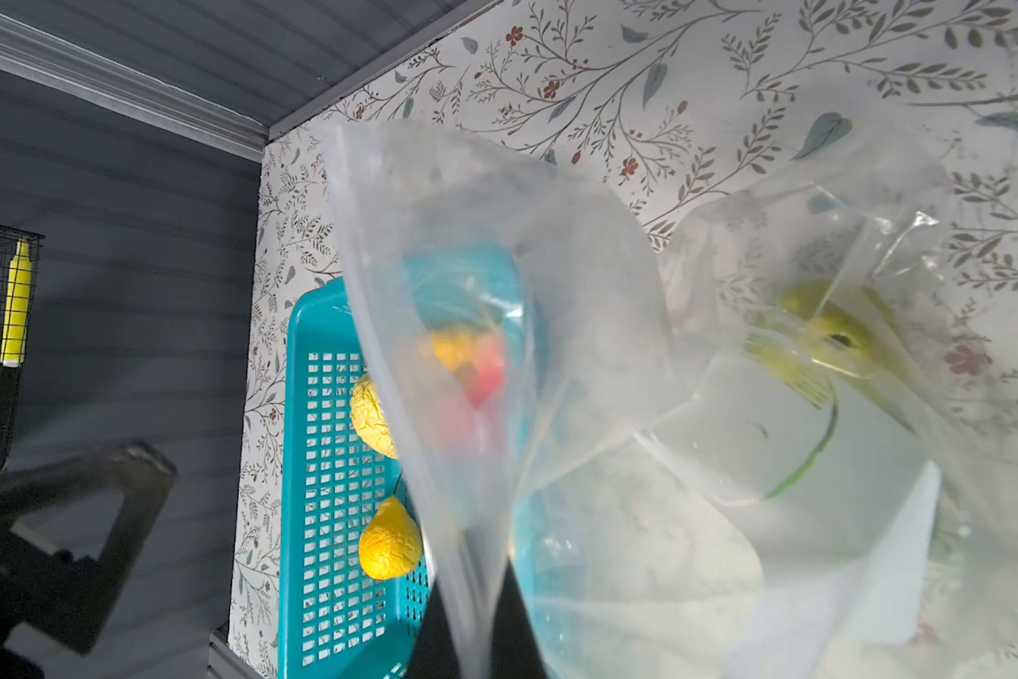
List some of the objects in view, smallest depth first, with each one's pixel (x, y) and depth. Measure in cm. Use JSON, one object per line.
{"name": "yellow round fruit", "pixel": [391, 546], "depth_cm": 40.4}
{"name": "yellow marker", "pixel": [20, 273], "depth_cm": 45.3}

